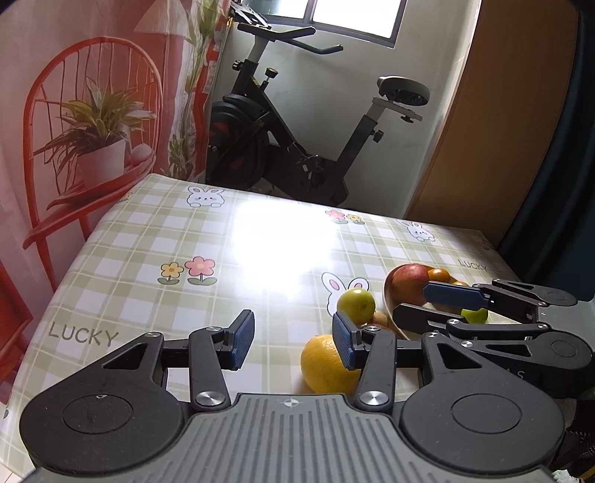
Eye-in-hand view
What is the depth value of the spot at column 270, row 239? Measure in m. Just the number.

0.446

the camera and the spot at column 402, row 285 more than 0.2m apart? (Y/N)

Y.

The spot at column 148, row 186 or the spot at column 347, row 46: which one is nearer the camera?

spot at column 148, row 186

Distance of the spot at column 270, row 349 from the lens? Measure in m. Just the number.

0.291

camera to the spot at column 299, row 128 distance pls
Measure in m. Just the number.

1.369

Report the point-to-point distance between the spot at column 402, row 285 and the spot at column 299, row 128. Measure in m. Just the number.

1.232

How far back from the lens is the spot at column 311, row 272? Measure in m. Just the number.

0.404

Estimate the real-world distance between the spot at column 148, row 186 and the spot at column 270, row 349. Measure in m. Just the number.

0.411

